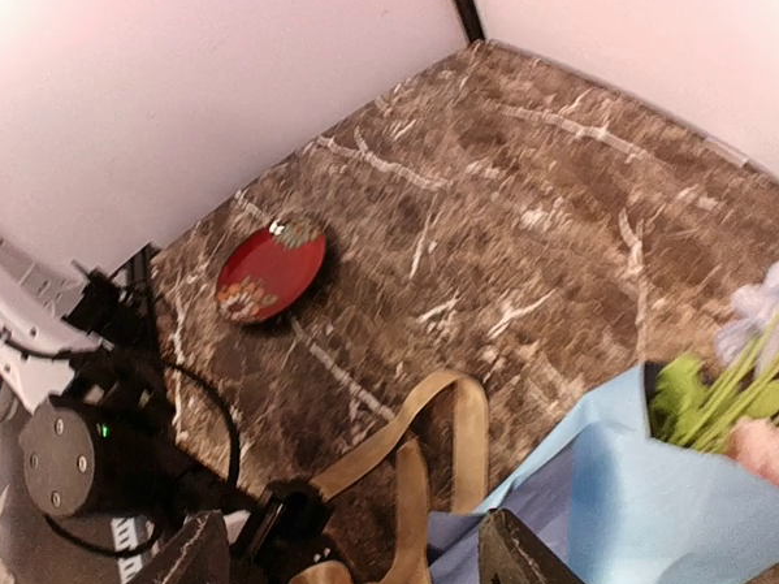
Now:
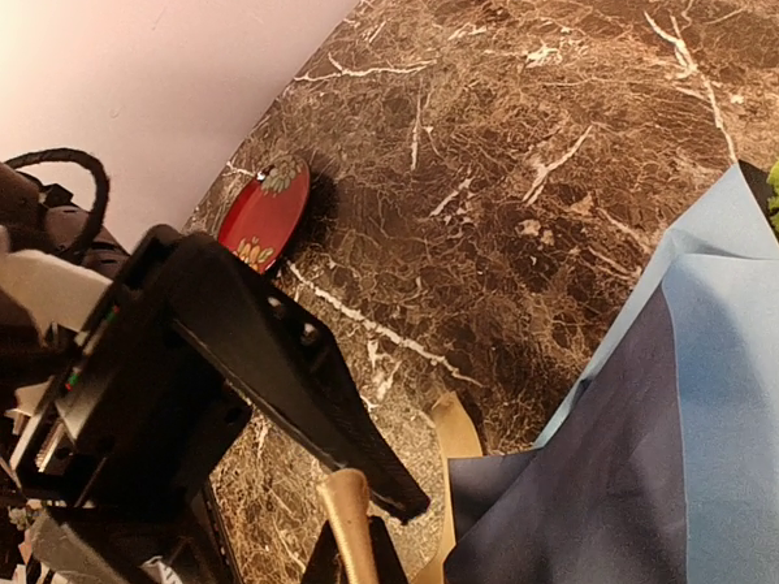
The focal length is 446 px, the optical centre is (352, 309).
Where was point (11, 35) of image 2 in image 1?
[83, 6]
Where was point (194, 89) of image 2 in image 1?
[229, 116]
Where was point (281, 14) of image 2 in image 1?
[325, 75]
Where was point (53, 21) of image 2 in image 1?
[127, 9]
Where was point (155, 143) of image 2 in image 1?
[178, 153]
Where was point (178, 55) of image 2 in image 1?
[226, 81]
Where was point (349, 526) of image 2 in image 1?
moved
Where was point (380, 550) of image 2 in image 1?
on the gripper
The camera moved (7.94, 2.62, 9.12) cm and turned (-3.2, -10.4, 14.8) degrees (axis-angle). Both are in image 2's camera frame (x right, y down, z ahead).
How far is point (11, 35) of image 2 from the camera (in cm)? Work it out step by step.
Same point in image 1: (83, 6)
Lens distortion: too large to triangulate
Estimated depth: about 41.8 cm
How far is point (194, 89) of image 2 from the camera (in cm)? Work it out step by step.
Same point in image 1: (229, 116)
Lens distortion: too large to triangulate
Estimated depth: about 58.1 cm
